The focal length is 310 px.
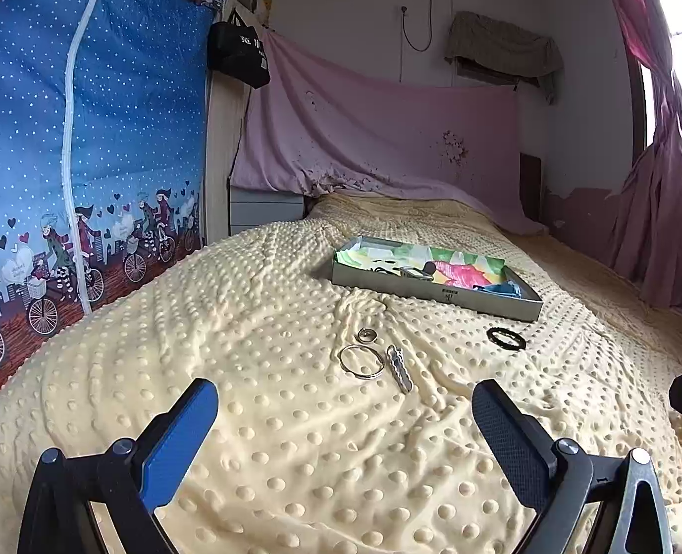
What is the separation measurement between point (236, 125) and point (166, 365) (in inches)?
64.51

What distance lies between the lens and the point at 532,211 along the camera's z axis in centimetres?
171.9

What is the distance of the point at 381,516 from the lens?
13.5cm

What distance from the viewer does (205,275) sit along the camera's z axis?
440 millimetres

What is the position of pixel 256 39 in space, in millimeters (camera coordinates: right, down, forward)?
(-414, -1172, 1115)

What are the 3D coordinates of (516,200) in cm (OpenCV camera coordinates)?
(112.8, -51.1, 169.3)

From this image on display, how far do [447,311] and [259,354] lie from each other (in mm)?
257

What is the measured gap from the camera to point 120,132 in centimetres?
65.8

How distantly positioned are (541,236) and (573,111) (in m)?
0.87

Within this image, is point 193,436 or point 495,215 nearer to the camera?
point 193,436

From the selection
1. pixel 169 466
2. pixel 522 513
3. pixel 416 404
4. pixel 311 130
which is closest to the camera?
pixel 169 466

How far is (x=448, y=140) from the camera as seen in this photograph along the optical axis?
1.70 m

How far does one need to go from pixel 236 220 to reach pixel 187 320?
4.617 feet

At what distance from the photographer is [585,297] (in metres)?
0.70

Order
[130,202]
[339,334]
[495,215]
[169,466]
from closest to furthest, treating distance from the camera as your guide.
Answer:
[169,466] → [339,334] → [130,202] → [495,215]

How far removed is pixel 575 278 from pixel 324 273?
97.9 cm

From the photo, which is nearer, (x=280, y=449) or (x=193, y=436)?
(x=193, y=436)

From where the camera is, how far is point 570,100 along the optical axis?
1255mm

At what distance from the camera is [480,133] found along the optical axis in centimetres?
166.5

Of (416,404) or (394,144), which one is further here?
(394,144)

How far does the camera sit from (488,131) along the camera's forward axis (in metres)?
1.66

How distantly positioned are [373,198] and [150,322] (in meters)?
1.33

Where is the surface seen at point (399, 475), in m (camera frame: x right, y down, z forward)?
(0.038, 0.127, 0.164)
